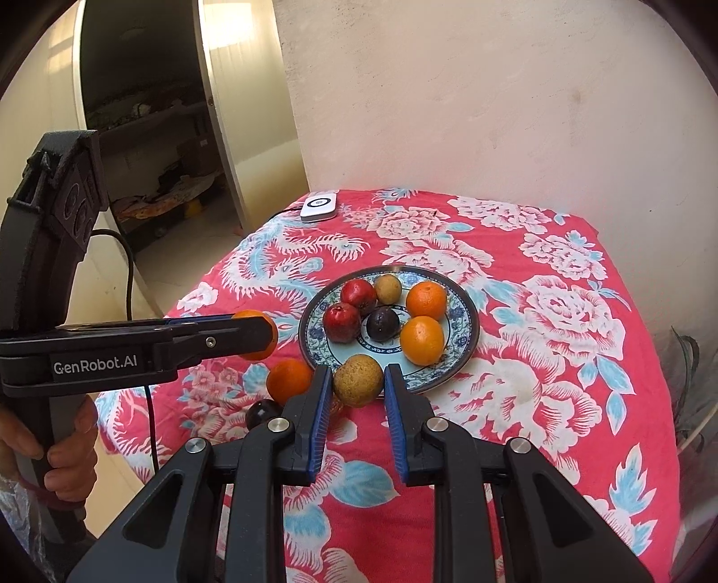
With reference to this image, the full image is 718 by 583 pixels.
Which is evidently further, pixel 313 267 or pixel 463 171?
pixel 463 171

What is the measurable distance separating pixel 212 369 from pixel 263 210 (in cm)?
158.4

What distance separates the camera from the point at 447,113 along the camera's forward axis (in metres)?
0.36

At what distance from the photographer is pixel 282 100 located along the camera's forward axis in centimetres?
142.6

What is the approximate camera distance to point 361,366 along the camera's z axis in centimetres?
11.7

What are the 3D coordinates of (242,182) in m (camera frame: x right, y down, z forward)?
(-0.680, -0.689, 1.387)

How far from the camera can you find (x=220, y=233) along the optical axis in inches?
76.30

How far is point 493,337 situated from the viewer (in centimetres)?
21.1

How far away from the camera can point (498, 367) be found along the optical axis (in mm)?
188

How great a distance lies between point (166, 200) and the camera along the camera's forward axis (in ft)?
7.12

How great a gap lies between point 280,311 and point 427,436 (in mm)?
226

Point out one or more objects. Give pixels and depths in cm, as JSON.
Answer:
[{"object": "plate", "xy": [465, 334], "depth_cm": 20.7}, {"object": "brown fruit", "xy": [358, 380], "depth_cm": 11.3}, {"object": "desk", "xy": [561, 404], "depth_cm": 15.1}]

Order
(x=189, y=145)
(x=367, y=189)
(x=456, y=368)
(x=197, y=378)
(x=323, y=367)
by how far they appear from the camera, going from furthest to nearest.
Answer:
(x=189, y=145), (x=367, y=189), (x=197, y=378), (x=456, y=368), (x=323, y=367)

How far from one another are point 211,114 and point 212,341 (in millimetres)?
1617

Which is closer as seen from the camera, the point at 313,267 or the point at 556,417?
the point at 556,417

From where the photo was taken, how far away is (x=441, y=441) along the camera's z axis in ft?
0.23

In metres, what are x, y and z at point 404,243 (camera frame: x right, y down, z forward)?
(0.057, -0.074, 0.342)

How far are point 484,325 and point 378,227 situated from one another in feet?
0.74
